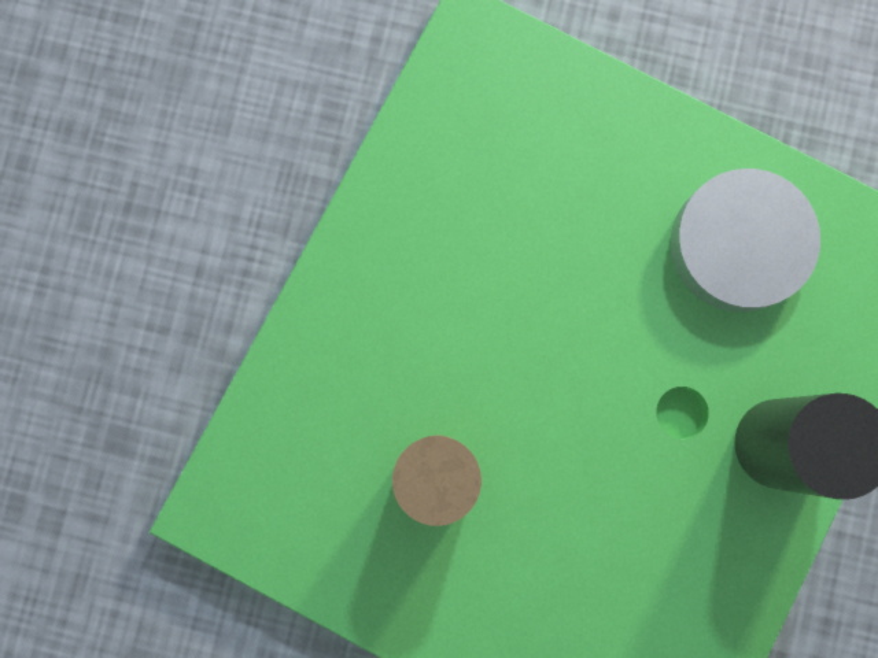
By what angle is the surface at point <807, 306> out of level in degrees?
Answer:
0
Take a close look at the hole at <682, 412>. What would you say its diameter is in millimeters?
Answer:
16
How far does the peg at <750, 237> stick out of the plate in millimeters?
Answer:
12
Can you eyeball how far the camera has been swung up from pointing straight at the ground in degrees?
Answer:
6
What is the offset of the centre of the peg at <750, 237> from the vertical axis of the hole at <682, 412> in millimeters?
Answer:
54
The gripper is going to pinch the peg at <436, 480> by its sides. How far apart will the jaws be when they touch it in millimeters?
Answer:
23
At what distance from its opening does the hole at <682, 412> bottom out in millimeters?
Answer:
7
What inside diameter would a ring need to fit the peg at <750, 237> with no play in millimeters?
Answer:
41
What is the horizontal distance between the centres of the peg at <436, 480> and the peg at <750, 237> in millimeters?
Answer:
115
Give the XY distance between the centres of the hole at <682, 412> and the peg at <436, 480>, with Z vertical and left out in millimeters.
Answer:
76
